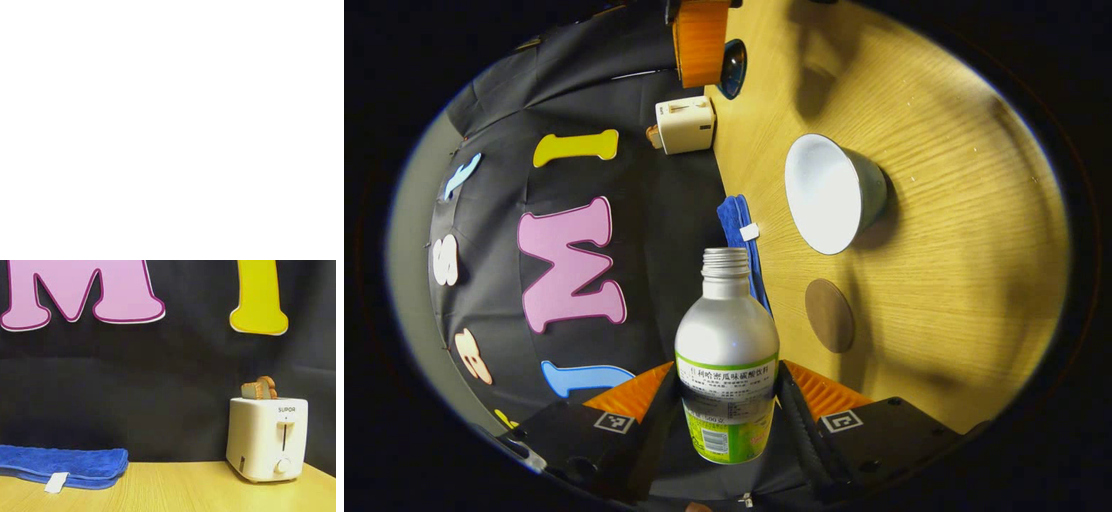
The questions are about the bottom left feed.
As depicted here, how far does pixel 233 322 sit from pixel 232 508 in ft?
1.295

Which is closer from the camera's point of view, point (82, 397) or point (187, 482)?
point (187, 482)

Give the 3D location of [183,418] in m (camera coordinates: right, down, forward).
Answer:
(0.037, 0.079, 0.631)

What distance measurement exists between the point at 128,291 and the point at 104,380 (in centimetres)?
22.8

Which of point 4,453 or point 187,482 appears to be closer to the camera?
point 187,482

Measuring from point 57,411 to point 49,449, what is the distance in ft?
0.388

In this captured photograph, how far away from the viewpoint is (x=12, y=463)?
0.510 meters

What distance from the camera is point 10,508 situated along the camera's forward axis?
0.339 m

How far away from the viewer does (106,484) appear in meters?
0.476

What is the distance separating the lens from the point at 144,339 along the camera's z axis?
1.956ft

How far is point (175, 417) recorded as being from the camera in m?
0.631

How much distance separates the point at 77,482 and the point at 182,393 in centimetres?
30.5

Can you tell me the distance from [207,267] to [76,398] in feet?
1.493

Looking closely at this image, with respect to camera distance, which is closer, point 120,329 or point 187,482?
point 187,482

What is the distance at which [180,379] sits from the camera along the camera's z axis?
61.4 cm

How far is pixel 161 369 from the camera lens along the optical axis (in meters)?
0.610

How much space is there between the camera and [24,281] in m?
0.566

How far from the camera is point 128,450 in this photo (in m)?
0.642

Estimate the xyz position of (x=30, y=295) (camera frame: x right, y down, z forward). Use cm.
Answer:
(-30.1, -25.2, 57.3)

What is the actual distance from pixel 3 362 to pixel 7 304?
0.168 m

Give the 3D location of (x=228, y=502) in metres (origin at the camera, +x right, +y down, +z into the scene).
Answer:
(0.115, 0.196, 0.412)
